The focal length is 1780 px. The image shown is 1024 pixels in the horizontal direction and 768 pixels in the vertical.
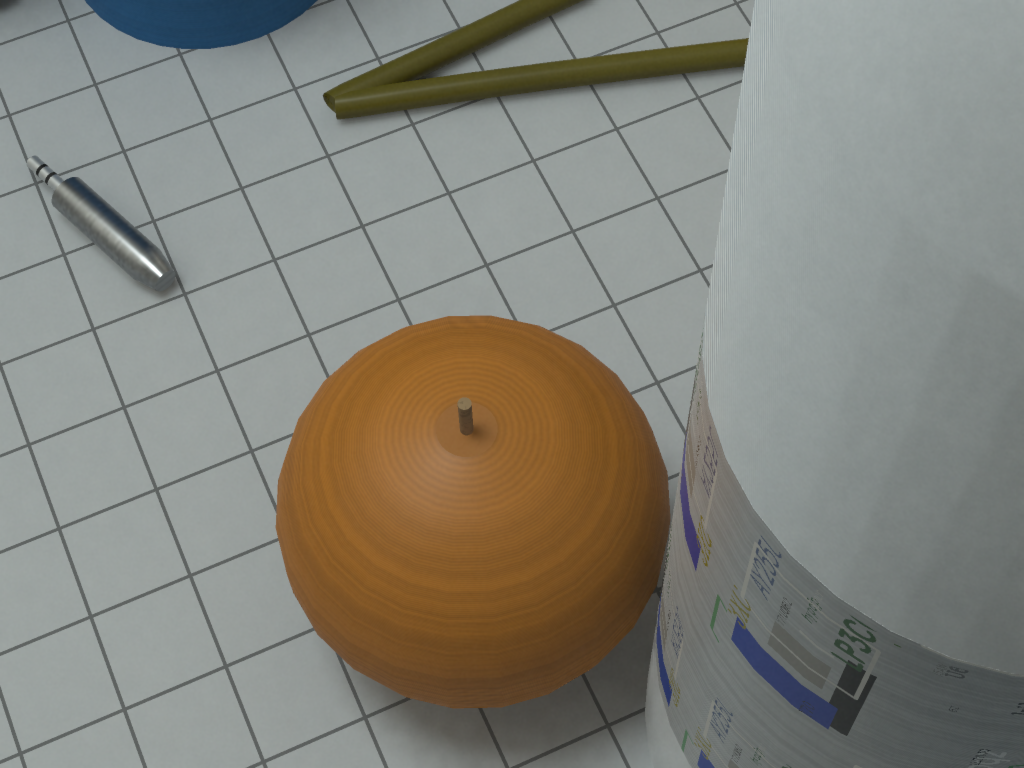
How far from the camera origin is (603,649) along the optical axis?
1.121 feet

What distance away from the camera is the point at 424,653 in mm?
327

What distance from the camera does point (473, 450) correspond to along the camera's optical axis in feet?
1.059

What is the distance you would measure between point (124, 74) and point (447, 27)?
0.274 feet

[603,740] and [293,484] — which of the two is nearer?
[293,484]

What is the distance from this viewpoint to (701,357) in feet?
0.783

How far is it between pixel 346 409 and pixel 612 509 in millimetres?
53

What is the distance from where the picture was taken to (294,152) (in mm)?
442

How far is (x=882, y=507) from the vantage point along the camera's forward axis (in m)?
0.195

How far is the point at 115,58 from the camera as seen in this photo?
45.7 cm

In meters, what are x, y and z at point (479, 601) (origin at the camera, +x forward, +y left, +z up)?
(0.321, 0.006, -0.039)

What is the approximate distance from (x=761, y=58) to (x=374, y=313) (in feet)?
0.827

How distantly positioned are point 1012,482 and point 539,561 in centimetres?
15.3

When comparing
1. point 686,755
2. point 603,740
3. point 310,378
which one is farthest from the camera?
point 310,378

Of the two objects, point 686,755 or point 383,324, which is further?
point 383,324

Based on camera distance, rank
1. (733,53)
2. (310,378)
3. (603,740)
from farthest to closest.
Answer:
(733,53)
(310,378)
(603,740)

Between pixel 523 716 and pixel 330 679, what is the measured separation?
0.137ft

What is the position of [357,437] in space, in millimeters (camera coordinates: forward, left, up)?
(329, 29, -10)

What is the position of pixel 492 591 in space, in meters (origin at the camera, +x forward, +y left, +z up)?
(0.320, 0.004, -0.037)

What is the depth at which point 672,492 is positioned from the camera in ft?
1.304

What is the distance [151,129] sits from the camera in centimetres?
44.6

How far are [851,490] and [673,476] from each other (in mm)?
201

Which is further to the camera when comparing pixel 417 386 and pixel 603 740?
pixel 603 740
